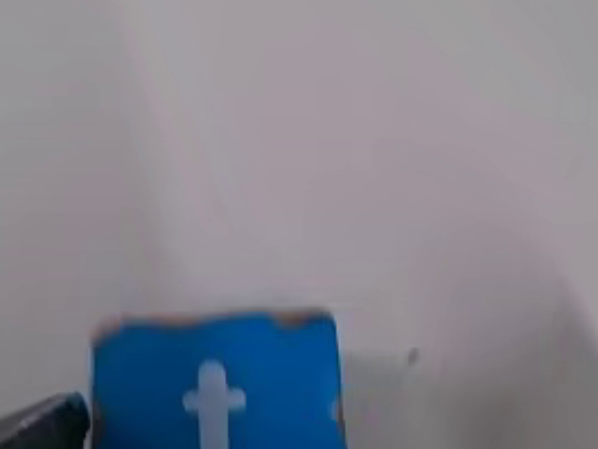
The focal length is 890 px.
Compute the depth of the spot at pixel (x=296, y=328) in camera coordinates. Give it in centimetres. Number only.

10.6

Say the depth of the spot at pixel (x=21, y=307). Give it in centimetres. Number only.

12.6

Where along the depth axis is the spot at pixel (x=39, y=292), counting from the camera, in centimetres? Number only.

12.7

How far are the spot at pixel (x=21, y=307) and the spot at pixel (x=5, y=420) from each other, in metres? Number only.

0.043

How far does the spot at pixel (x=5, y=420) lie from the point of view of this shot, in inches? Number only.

3.3

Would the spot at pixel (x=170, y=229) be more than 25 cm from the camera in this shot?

nope

